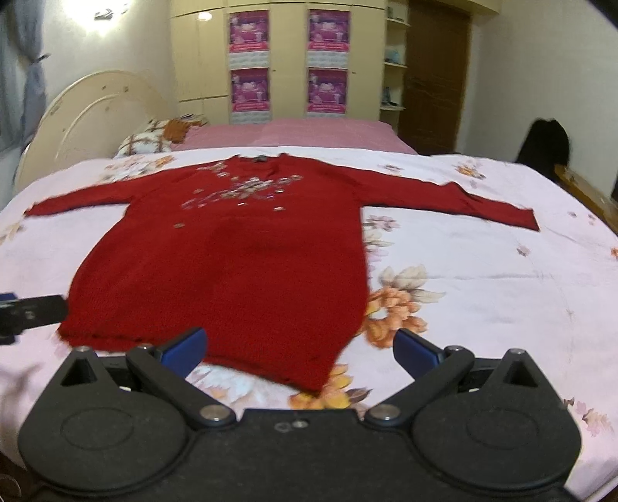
Question: farther from camera: the bed at pixel (482, 278) or the spot at (232, 99)? Write "n/a" for anything that's not in the picture.
Answer: the spot at (232, 99)

Question: Taking the spot at (451, 282) as the closer one, how much farther is the spot at (408, 45)?
Answer: around 195 centimeters

Question: Find the distance between the spot at (418, 90) and the camera.
Answer: around 267 centimeters

